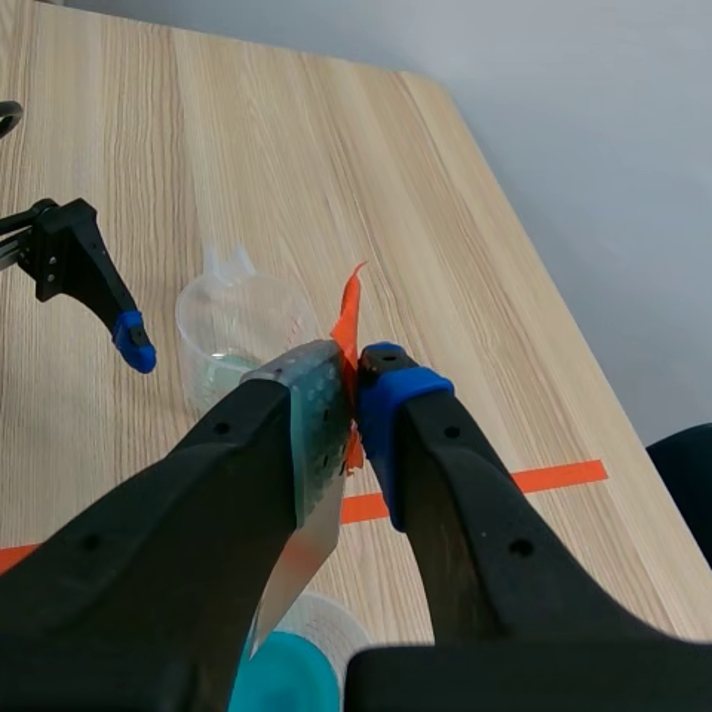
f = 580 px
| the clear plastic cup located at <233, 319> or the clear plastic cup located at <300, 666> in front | the clear plastic cup located at <300, 666> |
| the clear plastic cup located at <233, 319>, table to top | 87 millimeters |
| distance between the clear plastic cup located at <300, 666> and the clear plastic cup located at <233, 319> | 272 millimeters |
